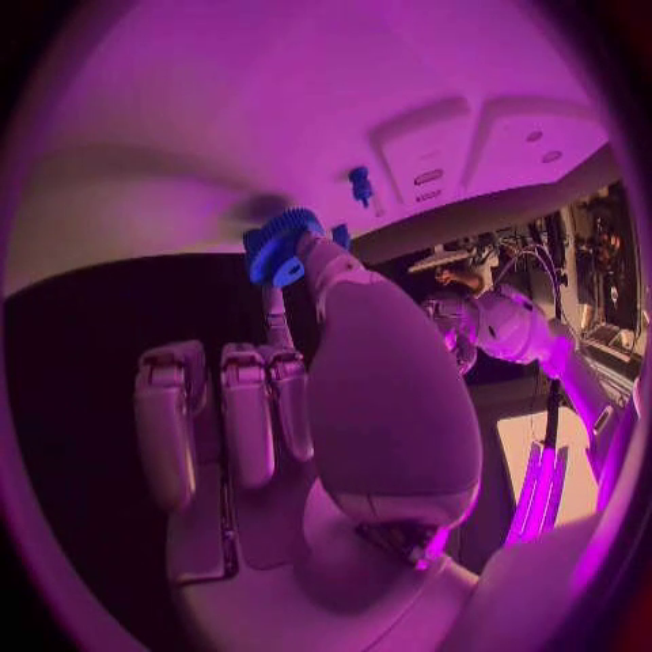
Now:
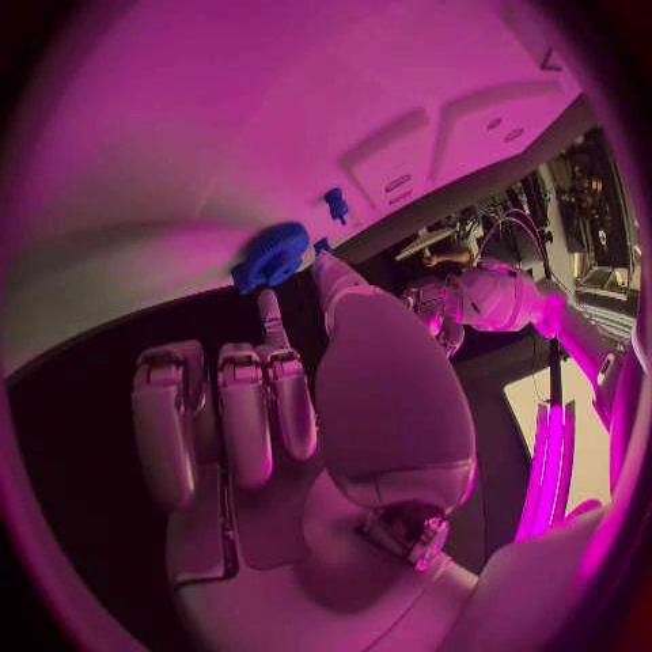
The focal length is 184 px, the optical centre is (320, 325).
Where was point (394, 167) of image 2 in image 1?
[427, 157]
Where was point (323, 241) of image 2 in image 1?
[343, 226]
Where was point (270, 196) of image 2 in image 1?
[290, 156]
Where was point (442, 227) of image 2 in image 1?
[458, 248]
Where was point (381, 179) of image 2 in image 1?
[411, 168]
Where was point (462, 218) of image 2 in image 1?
[479, 243]
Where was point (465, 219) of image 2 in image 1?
[482, 245]
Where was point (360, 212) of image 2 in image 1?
[385, 201]
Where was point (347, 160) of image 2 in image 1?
[376, 136]
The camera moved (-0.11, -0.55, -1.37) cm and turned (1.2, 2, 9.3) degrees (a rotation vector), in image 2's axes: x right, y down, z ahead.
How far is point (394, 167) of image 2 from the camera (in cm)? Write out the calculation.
In image 1: (427, 157)
Lens distortion: too large to triangulate
Depth by eye ≈ 10.6 cm
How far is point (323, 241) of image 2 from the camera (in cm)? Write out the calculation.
In image 1: (343, 226)
Lens distortion: too large to triangulate
Depth by eye ≈ 21.5 cm
